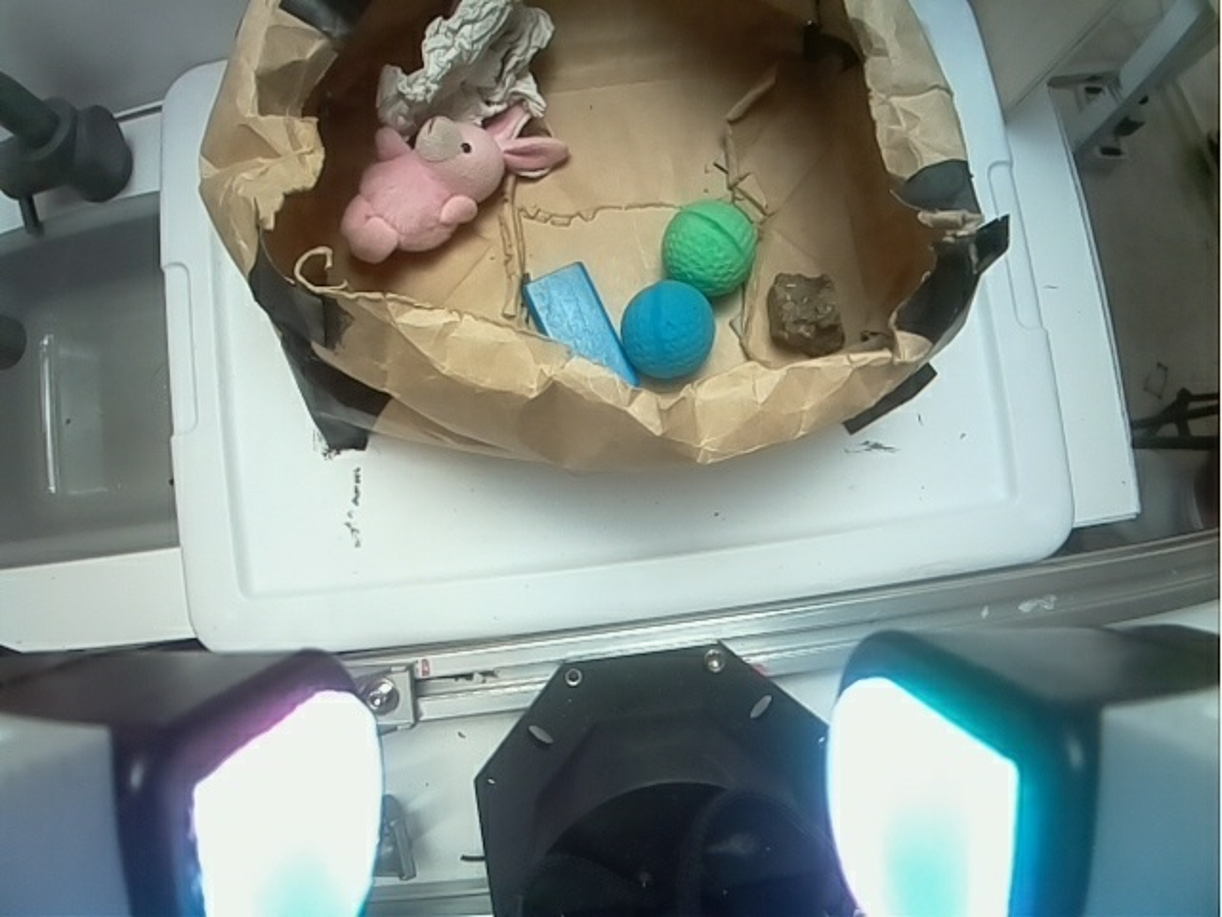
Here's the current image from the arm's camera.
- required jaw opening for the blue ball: 4 cm.
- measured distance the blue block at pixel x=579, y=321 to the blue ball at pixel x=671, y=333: 4 cm.
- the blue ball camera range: 27 cm.
